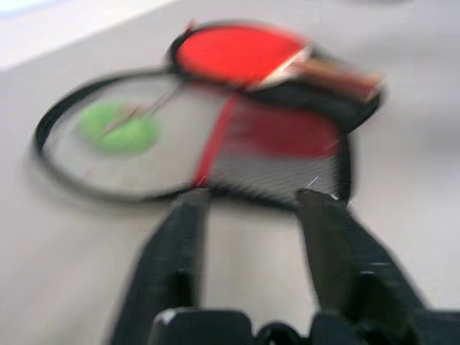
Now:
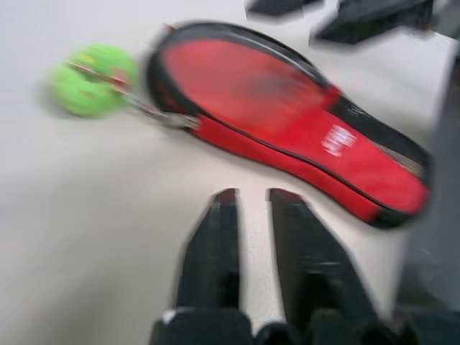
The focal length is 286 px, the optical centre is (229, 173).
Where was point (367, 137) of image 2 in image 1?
out of view
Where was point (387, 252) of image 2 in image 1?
out of view
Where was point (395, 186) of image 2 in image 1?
out of view
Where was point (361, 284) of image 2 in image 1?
on the gripper
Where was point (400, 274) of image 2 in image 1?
out of view
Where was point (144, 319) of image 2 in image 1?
out of view
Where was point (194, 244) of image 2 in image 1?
on the gripper
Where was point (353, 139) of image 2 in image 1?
out of view
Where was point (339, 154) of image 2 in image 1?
out of view
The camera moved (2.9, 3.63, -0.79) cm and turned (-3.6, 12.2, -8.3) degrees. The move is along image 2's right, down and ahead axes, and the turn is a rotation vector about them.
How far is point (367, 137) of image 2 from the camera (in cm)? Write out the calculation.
Match in image 1: out of view, so can't triangulate
Depth by eye ≈ 23.8 cm
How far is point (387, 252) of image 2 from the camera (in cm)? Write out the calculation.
Match in image 1: out of view, so can't triangulate
Depth by eye ≈ 19.7 cm
